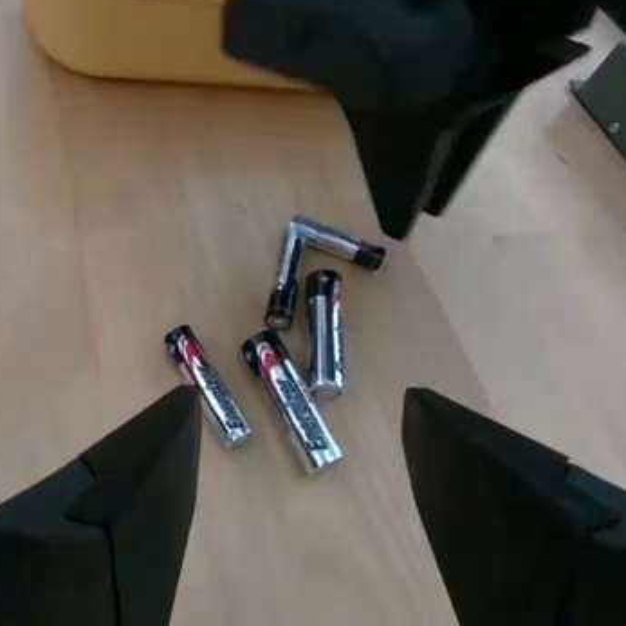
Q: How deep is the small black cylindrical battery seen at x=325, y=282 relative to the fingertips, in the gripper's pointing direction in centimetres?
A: ~10.9 cm
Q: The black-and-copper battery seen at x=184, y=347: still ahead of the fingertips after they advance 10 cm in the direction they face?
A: No
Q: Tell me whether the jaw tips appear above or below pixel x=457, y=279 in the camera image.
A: Below
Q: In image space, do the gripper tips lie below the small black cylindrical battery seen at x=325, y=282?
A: Yes
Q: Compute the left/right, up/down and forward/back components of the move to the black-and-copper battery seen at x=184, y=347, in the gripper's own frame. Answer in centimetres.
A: Left by 3.1 cm; down by 2.4 cm; forward by 7.7 cm
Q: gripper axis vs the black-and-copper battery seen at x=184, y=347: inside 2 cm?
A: No
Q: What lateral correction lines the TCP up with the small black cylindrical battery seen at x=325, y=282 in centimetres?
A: Right by 1.8 cm
